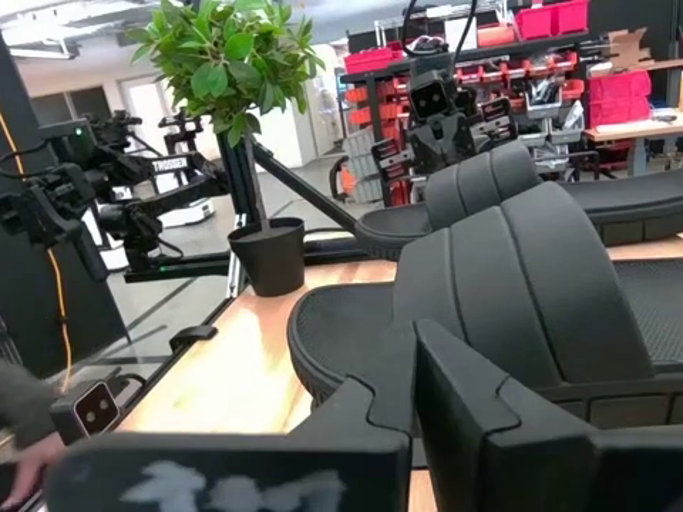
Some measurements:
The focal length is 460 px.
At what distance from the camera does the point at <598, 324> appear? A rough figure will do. Looking through the camera, the point at <598, 324> is about 13cm away.
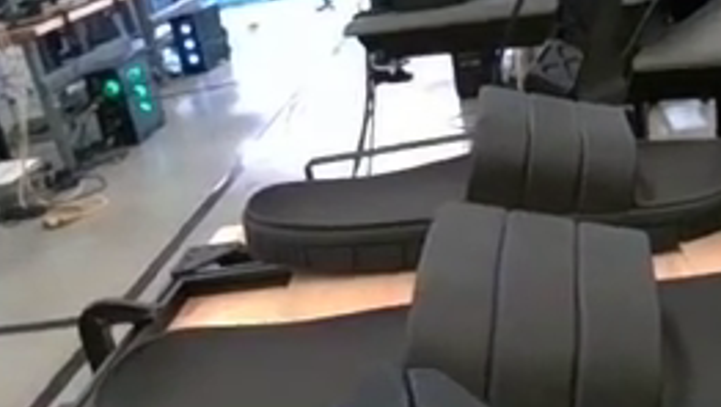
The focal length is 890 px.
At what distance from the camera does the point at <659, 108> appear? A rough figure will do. Looking through the camera, the point at <659, 108> is about 107cm away.
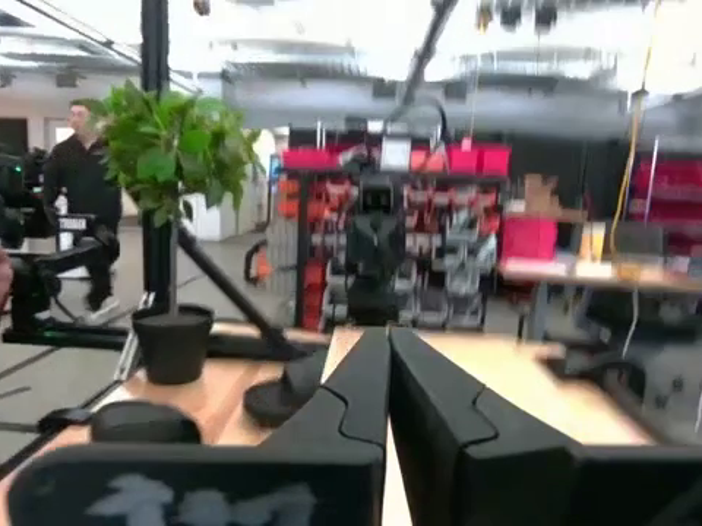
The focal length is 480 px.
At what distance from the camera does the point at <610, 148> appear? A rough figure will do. Looking through the camera, the point at <610, 148> is about 385cm away.
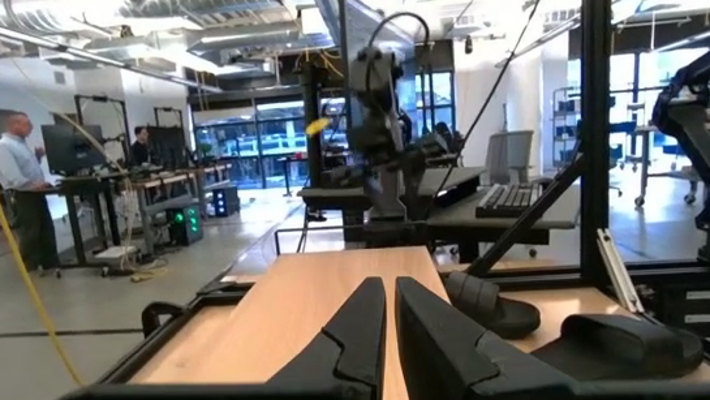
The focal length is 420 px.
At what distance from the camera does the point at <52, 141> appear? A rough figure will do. Looking through the camera, the point at <52, 141> is about 336cm away.
